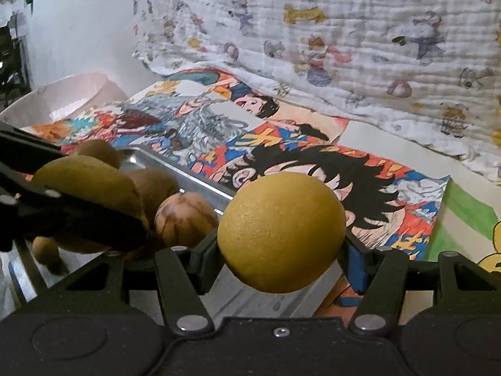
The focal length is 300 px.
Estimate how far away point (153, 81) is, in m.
0.792
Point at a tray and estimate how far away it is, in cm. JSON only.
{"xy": [230, 297], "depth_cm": 19.4}
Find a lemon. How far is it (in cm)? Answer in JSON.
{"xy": [281, 229], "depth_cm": 11.1}
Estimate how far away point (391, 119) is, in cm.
42.0
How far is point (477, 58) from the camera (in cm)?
30.7
